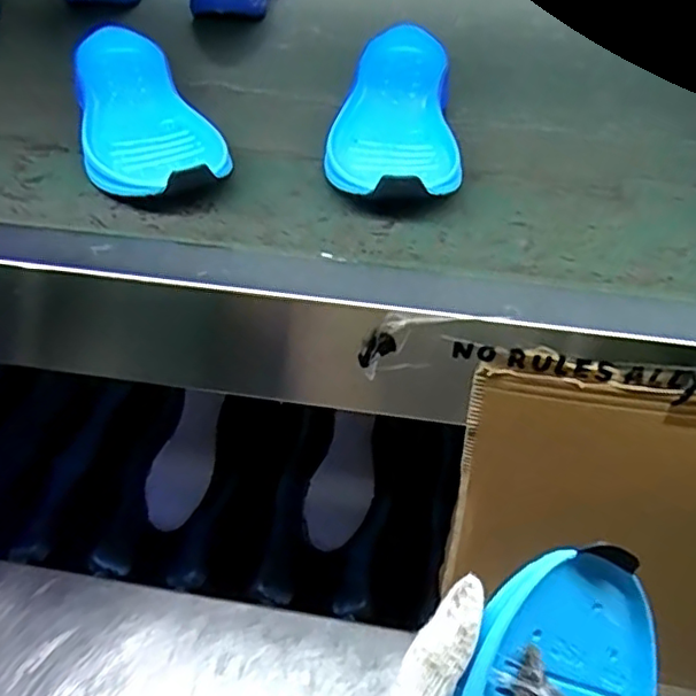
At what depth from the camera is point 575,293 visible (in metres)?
0.401

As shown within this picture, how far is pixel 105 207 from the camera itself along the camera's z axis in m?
0.468

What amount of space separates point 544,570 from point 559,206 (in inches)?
10.71

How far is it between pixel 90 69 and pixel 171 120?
96 mm

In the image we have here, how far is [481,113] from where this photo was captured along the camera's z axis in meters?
0.576

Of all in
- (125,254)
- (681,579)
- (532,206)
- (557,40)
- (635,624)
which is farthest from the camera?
(557,40)

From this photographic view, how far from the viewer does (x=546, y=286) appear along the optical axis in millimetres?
405

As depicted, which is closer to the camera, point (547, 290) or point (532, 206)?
point (547, 290)

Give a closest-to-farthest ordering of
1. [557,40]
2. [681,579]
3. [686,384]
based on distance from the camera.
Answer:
[686,384] < [681,579] < [557,40]

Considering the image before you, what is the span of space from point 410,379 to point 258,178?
45.0 centimetres

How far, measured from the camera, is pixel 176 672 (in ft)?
2.126

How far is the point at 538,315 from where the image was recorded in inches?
15.05

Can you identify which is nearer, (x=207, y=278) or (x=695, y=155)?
(x=207, y=278)

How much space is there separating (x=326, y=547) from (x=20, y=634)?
0.332m

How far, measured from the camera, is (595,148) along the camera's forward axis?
0.535 metres

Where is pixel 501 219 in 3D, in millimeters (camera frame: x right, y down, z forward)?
(104, -87, 458)

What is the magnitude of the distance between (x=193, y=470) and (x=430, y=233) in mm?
518

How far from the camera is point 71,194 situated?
480 mm

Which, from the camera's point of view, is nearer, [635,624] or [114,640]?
[635,624]

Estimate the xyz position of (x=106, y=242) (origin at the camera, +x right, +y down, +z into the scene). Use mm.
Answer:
(-155, -67, 434)

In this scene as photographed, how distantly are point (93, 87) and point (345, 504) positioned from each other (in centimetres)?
51.9

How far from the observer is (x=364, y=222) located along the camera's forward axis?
1.499 ft

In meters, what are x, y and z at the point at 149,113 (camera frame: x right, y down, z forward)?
(-0.153, -0.182, 0.523)
